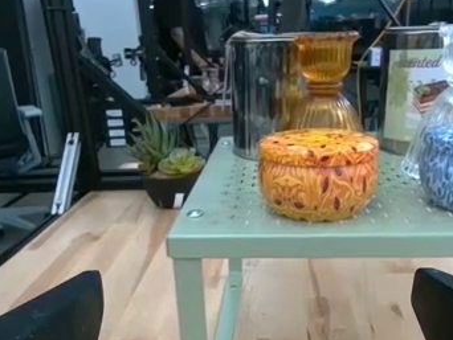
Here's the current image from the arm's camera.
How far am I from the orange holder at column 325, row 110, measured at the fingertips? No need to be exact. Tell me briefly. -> Distance is 198 mm.
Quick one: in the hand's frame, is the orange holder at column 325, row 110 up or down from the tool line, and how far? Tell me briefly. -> Shift 28 mm up.
